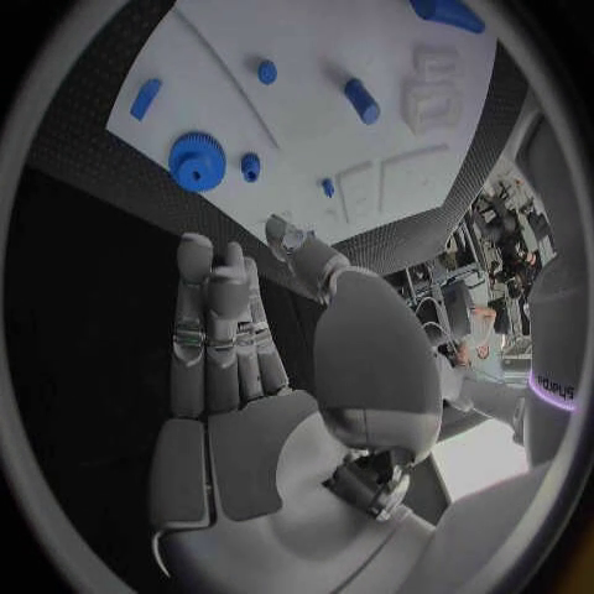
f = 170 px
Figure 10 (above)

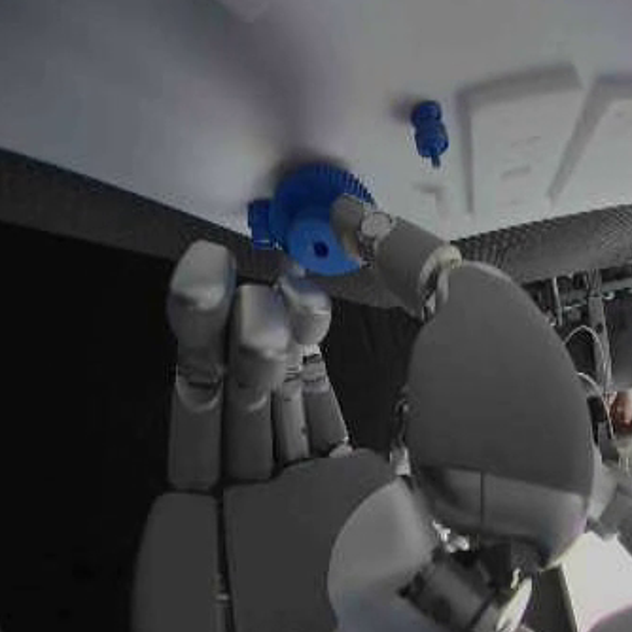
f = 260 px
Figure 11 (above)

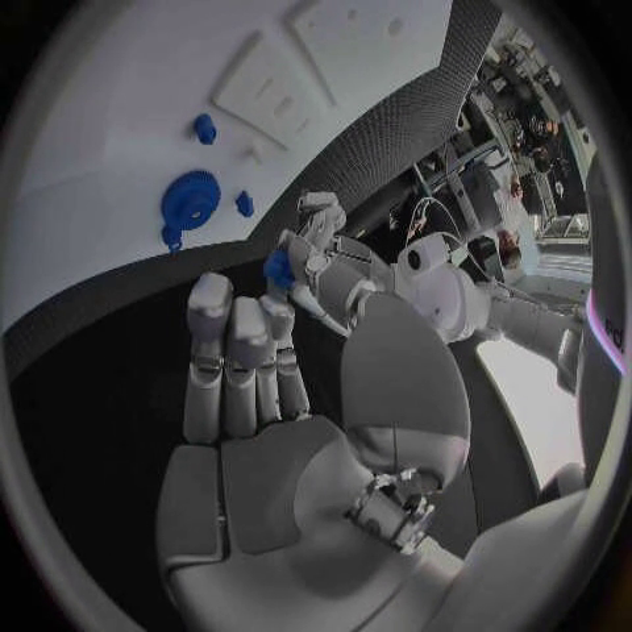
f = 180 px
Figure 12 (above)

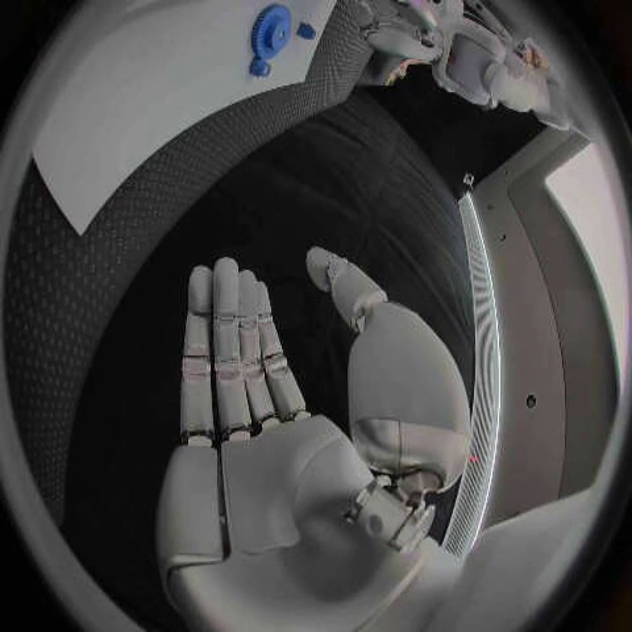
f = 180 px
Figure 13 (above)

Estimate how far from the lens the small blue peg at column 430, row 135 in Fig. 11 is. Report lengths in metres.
0.08
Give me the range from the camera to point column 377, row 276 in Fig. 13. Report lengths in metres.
0.88
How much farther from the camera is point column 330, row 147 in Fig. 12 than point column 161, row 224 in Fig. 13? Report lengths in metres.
0.05
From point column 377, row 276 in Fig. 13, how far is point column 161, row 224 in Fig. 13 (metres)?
0.89
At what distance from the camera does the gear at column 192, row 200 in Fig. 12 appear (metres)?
0.13
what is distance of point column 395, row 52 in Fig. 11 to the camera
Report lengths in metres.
0.06
